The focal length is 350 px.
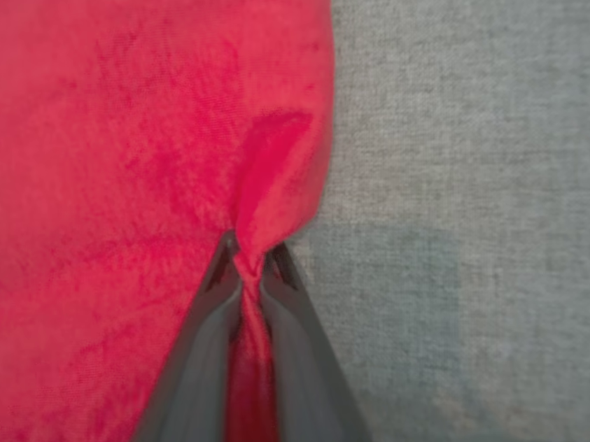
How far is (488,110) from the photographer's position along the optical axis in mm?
99

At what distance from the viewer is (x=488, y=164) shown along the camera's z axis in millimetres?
98

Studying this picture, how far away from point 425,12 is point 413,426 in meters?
0.11

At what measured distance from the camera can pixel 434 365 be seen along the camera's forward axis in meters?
0.10

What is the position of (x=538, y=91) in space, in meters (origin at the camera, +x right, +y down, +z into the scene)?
(0.063, -0.034, 0.099)

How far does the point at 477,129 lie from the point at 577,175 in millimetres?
26

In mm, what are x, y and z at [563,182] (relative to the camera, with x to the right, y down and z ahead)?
(67, -10, 96)

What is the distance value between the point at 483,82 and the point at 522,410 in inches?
3.34

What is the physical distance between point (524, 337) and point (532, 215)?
0.100 feet

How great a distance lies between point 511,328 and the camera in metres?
0.10

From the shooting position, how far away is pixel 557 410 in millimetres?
93

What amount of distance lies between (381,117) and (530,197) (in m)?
0.04

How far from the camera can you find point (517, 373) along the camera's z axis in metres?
0.10

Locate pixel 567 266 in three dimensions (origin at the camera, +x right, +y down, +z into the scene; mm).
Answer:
(67, 11, 95)

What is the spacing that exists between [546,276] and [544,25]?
6.7 centimetres

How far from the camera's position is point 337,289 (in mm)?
99

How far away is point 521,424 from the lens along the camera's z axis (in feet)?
0.31

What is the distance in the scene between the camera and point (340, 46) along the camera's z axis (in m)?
0.10
